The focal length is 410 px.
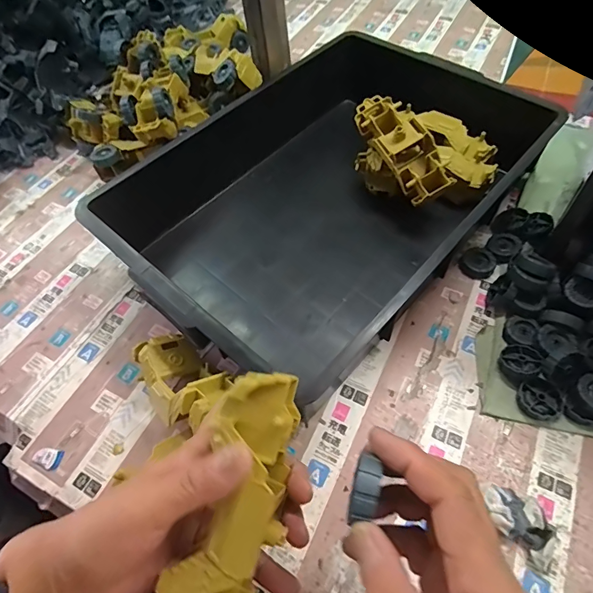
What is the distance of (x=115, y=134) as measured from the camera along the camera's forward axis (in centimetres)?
61.6

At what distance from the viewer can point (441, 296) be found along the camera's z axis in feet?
1.553

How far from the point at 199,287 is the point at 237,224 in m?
0.107

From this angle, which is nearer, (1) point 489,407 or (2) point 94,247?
(1) point 489,407

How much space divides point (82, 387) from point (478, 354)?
1.402 ft

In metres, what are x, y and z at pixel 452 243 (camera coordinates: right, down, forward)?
(0.148, -0.050, 0.383)

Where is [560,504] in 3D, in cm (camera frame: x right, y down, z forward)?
(22.8, 18.0, 35.1)

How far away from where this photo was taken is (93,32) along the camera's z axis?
0.846m

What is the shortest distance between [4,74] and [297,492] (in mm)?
836

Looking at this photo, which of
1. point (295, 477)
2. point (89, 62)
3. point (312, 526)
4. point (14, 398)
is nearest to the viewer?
point (295, 477)

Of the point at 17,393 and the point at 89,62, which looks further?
the point at 89,62

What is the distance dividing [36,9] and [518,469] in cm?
101.1

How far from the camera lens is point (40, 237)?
580 millimetres

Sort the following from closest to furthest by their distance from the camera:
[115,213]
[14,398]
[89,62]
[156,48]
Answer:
[14,398] < [115,213] < [156,48] < [89,62]

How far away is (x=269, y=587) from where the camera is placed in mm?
259

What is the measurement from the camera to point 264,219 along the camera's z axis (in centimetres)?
54.9

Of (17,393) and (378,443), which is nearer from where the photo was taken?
(378,443)

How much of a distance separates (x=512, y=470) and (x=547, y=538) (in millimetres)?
58

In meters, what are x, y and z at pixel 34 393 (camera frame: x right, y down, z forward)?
(-0.282, 0.104, 0.436)

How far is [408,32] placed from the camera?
819 millimetres

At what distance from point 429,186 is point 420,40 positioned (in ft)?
1.627

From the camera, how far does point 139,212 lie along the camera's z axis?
0.539m

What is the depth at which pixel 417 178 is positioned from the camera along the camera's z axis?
47.4cm
